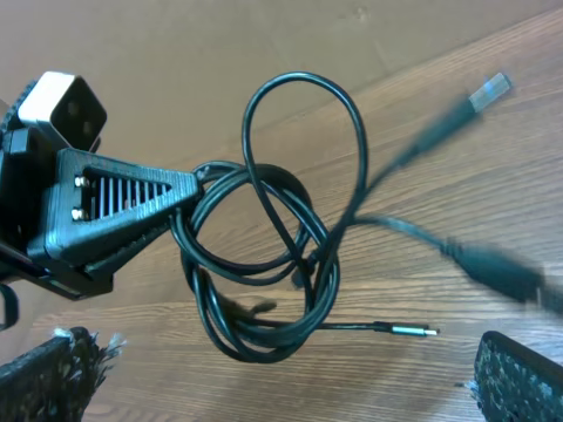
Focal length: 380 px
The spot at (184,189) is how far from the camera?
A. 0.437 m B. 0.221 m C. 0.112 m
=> B
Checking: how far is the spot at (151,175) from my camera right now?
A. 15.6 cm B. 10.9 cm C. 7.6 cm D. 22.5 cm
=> D
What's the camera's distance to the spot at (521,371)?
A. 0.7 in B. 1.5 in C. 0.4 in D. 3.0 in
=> D
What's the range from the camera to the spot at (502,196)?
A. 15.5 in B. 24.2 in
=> A
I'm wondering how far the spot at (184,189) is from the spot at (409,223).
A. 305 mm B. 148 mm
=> A
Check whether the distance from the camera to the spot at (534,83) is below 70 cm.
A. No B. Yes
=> B
